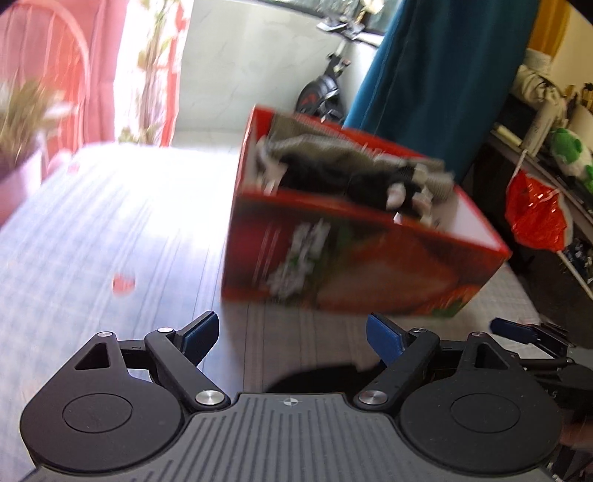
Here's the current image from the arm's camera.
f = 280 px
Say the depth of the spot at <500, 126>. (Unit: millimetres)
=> 437 millimetres
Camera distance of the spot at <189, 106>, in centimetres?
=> 167.7 centimetres
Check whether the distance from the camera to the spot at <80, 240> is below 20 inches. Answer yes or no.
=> yes
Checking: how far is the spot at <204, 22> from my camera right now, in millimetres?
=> 1268 millimetres
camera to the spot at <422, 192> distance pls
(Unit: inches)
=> 12.7 inches
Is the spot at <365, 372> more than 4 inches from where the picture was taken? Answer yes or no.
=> yes
